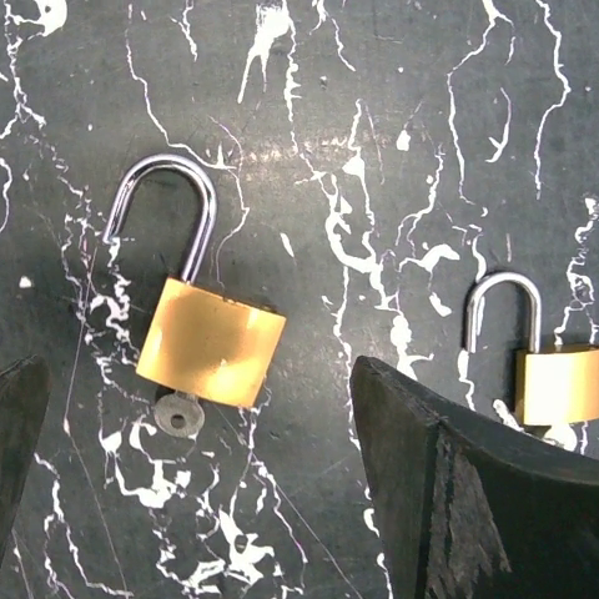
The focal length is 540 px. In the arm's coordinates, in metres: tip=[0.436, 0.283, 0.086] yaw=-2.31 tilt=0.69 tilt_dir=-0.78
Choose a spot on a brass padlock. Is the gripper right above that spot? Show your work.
Brass padlock: at (564, 374)
Where the gripper would land: (197, 327)
Error right in the picture ≈ 0.150 m
Error up in the picture ≈ -0.024 m
Picture right, in the arm's axes = (cos(yaw), sin(yaw)) = (cos(-2.31), sin(-2.31)) = (-0.674, -0.739)
Picture up, in the arm's axes = (-sin(yaw), cos(yaw)) = (0.739, -0.674)
Move = error right × picture right + error up × picture up = 0.150 × (-0.674, -0.739) + (-0.024) × (0.739, -0.674) = (-0.119, -0.095) m
Goal = tip + move = (0.436, 0.283) + (-0.119, -0.095) = (0.317, 0.188) m
Distance to move = √((-0.119)² + (-0.095)²) = 0.152 m
Lined up (within 0.02 m)? 0.152 ≥ 0.02, so no
